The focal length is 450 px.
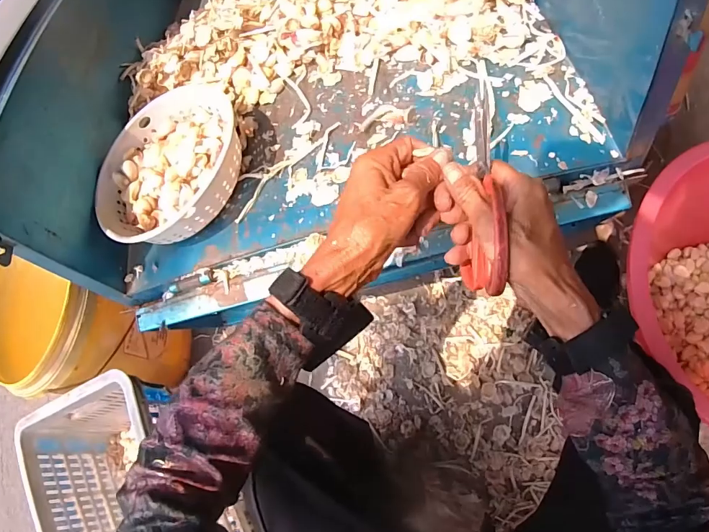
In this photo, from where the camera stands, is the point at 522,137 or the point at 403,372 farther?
the point at 403,372

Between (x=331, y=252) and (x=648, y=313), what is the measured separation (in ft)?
1.11

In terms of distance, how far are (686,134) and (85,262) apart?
3.420 feet

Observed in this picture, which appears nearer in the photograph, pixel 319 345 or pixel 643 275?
pixel 319 345

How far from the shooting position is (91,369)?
0.62 meters

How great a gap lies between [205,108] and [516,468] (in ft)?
2.32

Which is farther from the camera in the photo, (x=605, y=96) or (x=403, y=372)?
(x=403, y=372)

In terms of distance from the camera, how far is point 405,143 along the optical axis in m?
0.33

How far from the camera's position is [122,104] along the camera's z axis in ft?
1.84

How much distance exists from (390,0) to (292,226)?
1.145ft

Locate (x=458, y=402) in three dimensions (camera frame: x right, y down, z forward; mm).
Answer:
(171, 229, 707)

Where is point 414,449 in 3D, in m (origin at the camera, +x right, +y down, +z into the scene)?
(0.095, 0.306, 0.694)

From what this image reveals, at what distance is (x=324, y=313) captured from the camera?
0.971 feet

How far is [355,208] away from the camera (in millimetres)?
298

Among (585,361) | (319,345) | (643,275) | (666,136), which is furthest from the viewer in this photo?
(666,136)

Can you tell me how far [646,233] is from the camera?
0.41 metres

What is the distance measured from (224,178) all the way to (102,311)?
349mm

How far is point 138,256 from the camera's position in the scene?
535mm

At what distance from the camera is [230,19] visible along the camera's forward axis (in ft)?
1.71

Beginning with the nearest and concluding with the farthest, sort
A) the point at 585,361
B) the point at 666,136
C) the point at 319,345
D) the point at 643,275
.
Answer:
the point at 585,361 → the point at 319,345 → the point at 643,275 → the point at 666,136

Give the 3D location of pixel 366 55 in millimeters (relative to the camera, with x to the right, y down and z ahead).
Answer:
(8, -266, 518)

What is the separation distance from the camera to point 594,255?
0.69 m

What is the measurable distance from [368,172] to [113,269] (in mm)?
377
